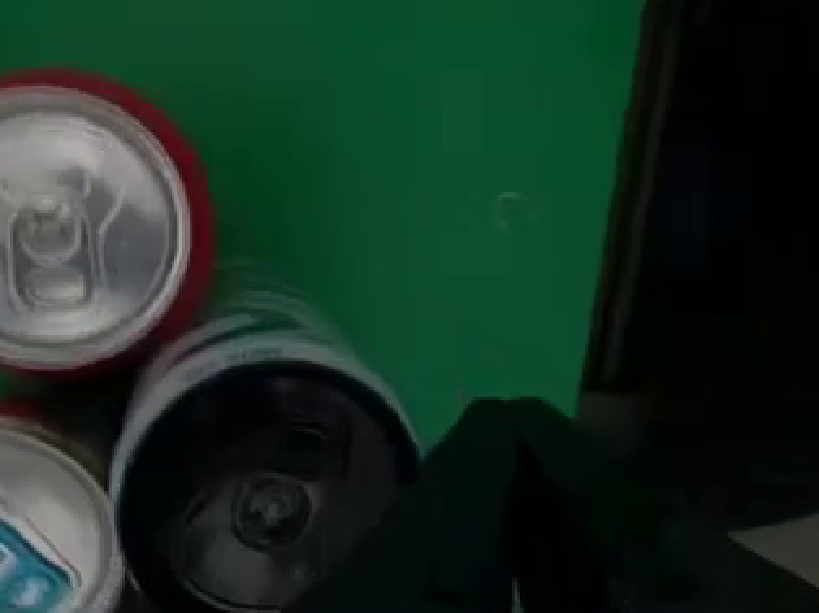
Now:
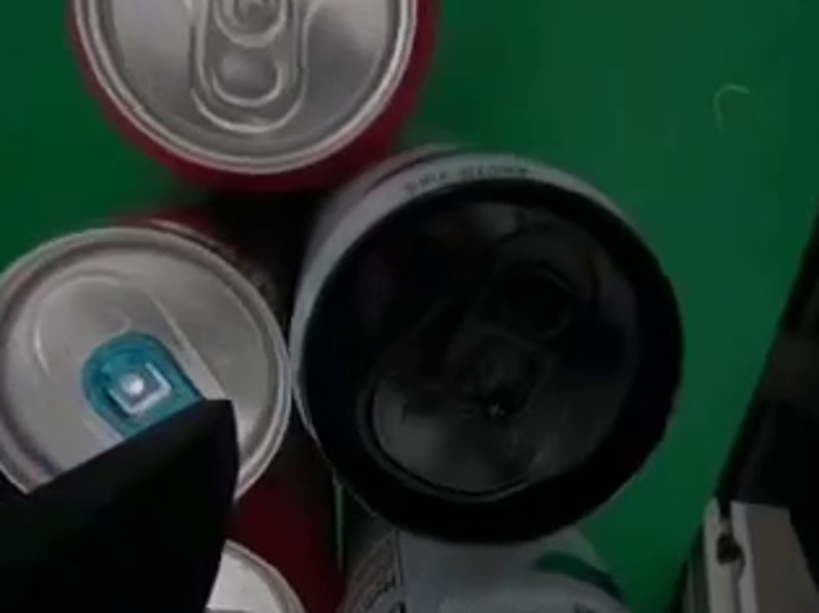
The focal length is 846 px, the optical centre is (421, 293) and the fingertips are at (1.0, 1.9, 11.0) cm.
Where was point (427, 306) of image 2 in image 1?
[216, 466]
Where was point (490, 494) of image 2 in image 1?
[278, 604]
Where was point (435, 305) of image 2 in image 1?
[222, 464]
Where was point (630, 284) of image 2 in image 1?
[377, 425]
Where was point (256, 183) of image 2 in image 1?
[73, 373]
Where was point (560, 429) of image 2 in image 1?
[327, 545]
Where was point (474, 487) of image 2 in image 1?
[265, 600]
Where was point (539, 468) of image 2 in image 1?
[313, 577]
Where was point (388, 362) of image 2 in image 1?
[191, 514]
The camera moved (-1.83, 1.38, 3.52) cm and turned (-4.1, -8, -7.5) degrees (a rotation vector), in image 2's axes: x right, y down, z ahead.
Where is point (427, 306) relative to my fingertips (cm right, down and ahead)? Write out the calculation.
In image 1: (216, 466)
Lens distortion: small
Without the rotation = (216, 466) rotated by (4.1, 8, 7.5) degrees = (323, 381)
Parallax in x = 323 - 427 = -104 px
Pixels from centre = 323 - 421 = -98 px
Depth = (focal length · move right - pixels from centre · move ahead) / parallax = (846 · (-1.83) - (-98) · 3.52) / (-104) = (-1548.18 - (-344.96)) / (-104) = -1203.22 / (-104) = 11.6 cm
Right of the camera = (x - centre x) · depth / focal length = (427 - 421) · 11.6 / 846 = 0.1 cm
Down from the camera = (y - centre y) · depth / focal length = (306 - 293) · 11.6 / 846 = 0.2 cm
Offset = (right, down, depth) - fingertips = (0.1, 0.2, 11.6) - (1.0, 1.9, 11.0) = (-0.9, -1.7, 0.6) cm
Between the fingers? maybe
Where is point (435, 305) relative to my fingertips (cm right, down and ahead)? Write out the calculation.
In image 1: (222, 464)
Lens distortion: small
Without the rotation = (222, 464) rotated by (4.1, 8, 7.5) degrees = (329, 380)
Parallax in x = 329 - 435 = -106 px
Pixels from centre = 329 - 421 = -92 px
Depth = (focal length · move right - pixels from centre · move ahead) / parallax = (846 · (-1.83) - (-92) · 3.52) / (-106) = (-1548.18 - (-323.84)) / (-106) = -1224.34 / (-106) = 11.6 cm
Right of the camera = (x - centre x) · depth / focal length = (435 - 421) · 11.6 / 846 = 0.2 cm
Down from the camera = (y - centre y) · depth / focal length = (305 - 293) · 11.6 / 846 = 0.2 cm
Offset = (right, down, depth) - fingertips = (0.2, 0.2, 11.6) - (1.0, 1.9, 11.0) = (-0.8, -1.7, 0.6) cm
Between the fingers? maybe
